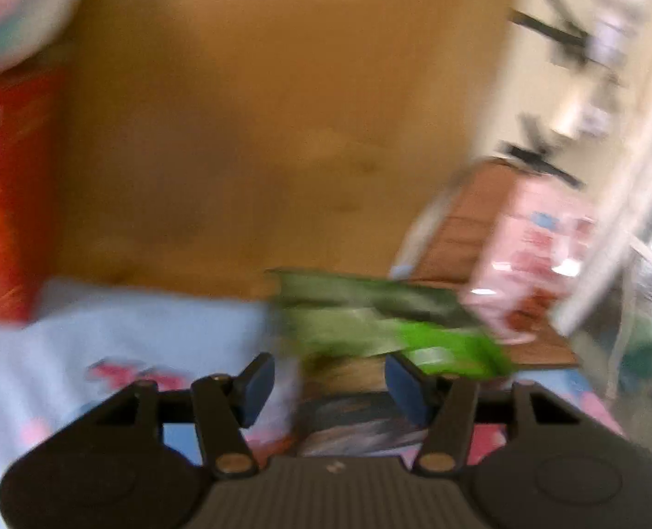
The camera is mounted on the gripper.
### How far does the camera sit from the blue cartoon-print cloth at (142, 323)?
266 mm.

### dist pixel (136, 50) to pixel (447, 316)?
364 mm.

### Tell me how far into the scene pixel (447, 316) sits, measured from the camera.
306 mm.

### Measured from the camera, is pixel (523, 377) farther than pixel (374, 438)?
Yes.

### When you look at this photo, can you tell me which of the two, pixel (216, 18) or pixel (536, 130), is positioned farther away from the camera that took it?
Pixel (536, 130).

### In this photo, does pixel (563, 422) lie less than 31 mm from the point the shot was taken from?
No.

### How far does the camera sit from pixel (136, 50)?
210 mm.

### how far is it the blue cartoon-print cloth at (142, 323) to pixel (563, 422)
299 mm.

